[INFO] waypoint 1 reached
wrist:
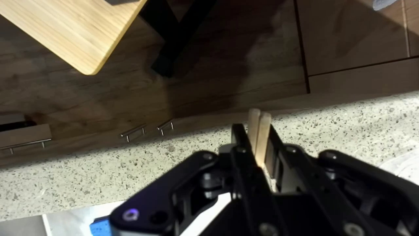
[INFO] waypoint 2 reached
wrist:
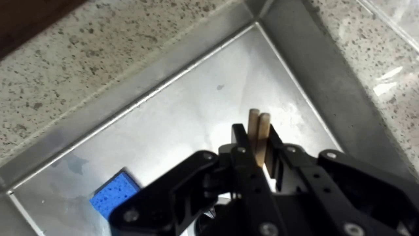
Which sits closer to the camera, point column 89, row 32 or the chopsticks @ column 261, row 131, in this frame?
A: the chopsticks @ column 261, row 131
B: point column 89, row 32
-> A
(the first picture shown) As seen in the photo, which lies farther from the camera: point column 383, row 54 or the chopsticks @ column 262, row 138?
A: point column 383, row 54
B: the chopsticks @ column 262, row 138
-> A
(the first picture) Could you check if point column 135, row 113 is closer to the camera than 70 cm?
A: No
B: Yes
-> A
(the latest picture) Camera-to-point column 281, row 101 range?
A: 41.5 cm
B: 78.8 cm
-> A
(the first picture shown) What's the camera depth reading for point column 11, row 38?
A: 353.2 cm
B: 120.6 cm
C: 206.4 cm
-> B
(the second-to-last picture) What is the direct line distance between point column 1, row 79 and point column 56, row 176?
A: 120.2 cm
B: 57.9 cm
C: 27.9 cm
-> A
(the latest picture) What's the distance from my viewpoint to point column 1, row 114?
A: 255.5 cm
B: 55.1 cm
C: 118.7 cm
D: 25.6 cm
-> D
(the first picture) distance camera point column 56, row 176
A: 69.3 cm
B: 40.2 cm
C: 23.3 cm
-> B
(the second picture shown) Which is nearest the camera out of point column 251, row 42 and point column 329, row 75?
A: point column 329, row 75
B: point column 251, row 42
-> A
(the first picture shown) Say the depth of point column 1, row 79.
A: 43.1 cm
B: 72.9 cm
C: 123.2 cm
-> C
